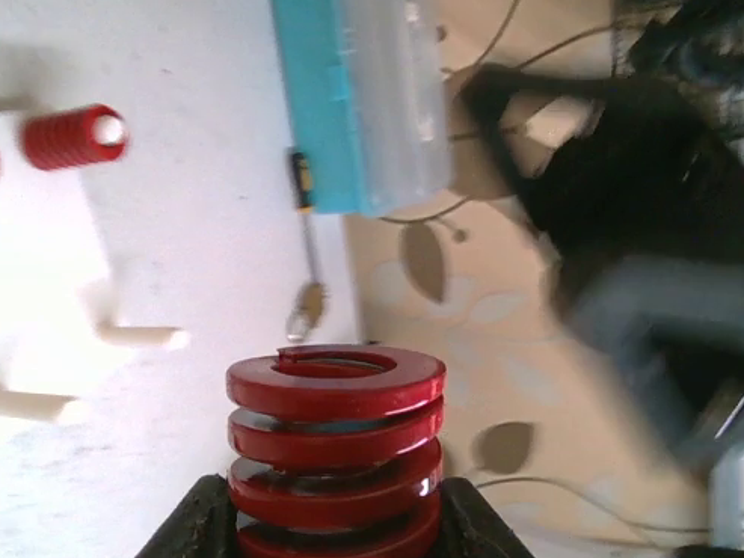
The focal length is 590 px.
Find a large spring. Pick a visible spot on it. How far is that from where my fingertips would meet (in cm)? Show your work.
Where the fingertips would meet: pixel (341, 511), depth: about 9.5 cm
Large spring: pixel (335, 474), depth: about 7.7 cm
Forward = object depth - fingertip depth = 7.7 - 9.5 = -1.8 cm
Right of the fingertips: about -0.1 cm
Down from the fingertips: about -1.1 cm
Distance = sqrt(forward^2 + right^2 + down^2) = sqrt((-1.8)^2 + (-0.1)^2 + (-1.1)^2) = 2.1 cm
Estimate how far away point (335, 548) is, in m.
0.075
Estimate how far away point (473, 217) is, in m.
0.709
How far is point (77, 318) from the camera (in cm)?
35.2
